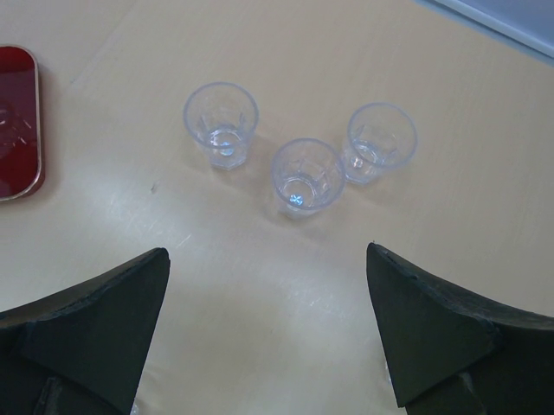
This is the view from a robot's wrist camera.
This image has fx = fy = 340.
nearer item, pixel (144, 197) vs pixel (112, 14): Pixel (144, 197)
pixel (352, 80) distance to camera: 0.393 meters
pixel (383, 298) depth from viewpoint: 0.125 meters
measured depth of pixel (371, 175): 0.345 meters
pixel (57, 402) depth value: 0.075 meters
pixel (353, 197) range from camera: 0.356 meters
